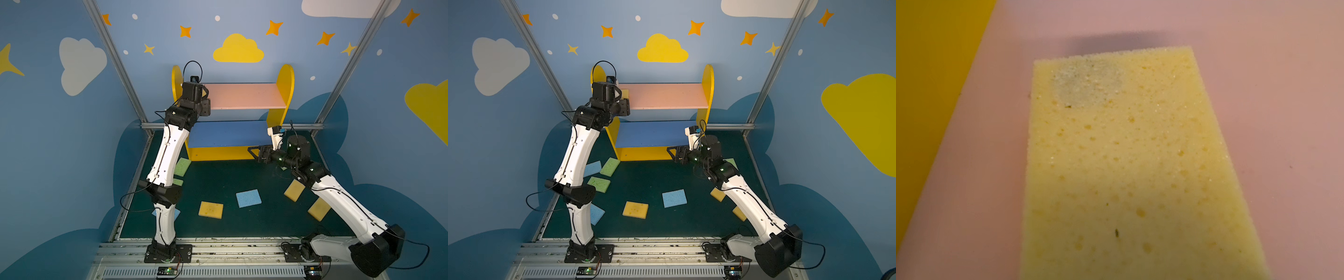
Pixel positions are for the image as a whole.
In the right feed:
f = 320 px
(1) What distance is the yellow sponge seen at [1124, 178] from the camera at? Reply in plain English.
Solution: Roughly 10.4 cm from the viewpoint.
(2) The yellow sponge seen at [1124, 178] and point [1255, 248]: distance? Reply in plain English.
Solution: 4.2 cm
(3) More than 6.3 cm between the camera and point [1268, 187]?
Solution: Yep.
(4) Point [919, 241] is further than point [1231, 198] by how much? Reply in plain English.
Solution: 2.7 cm behind.
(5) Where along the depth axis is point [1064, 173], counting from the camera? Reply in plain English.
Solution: 10.6 cm, roughly.
